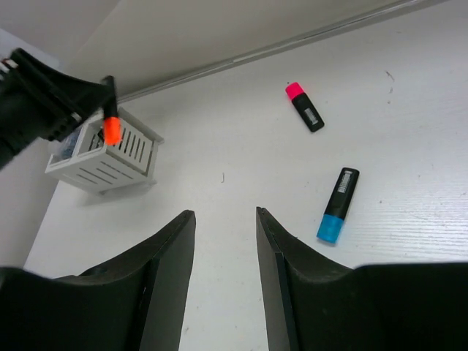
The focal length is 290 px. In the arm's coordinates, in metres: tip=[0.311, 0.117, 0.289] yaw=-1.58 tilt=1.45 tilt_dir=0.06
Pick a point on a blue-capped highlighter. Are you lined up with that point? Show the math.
Blue-capped highlighter: pixel (341, 195)
Where the gripper would land if lowered vertically: (340, 294)
Error right in the picture ≈ 0.029 m
Error up in the picture ≈ 0.118 m
Picture right, in the arm's axes = (cos(yaw), sin(yaw)) = (cos(-1.58), sin(-1.58)) = (-0.009, -1.000)
Picture up, in the arm's axes = (-sin(yaw), cos(yaw)) = (1.000, -0.009)
Move = error right · picture right + error up · picture up = 0.029 · (-0.009, -1.000) + 0.118 · (1.000, -0.009) = (0.118, -0.030) m
Goal = tip + move = (0.311, 0.117) + (0.118, -0.030) = (0.429, 0.087) m
Length of the move = √(0.118² + (-0.030)²) = 0.122 m
Lined up (within 0.02 m)? 0.122 ≥ 0.02, so no
